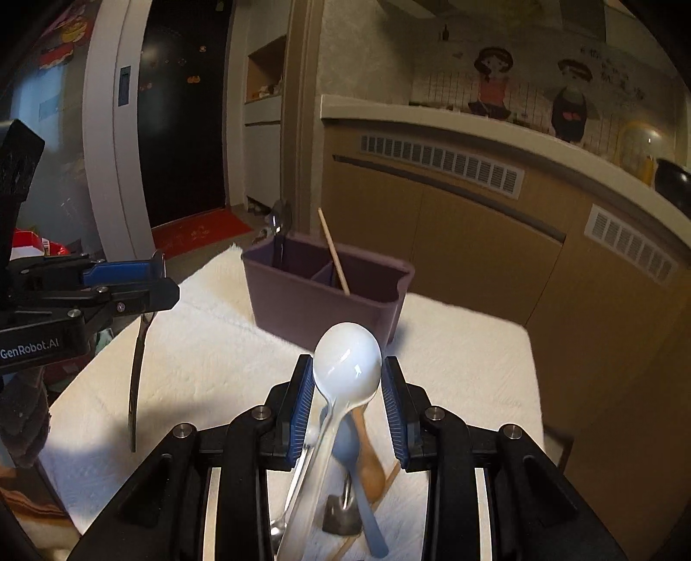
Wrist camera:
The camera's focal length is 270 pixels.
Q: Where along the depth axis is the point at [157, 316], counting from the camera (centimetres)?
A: 34.2 centimetres.
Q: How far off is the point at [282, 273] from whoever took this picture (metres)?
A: 0.270 metres.
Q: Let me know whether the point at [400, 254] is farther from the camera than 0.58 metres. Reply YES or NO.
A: YES.
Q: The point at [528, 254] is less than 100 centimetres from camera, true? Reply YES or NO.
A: YES.
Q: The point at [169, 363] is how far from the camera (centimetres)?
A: 27.8 centimetres.
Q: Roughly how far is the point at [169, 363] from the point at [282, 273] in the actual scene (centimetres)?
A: 19.5 centimetres.
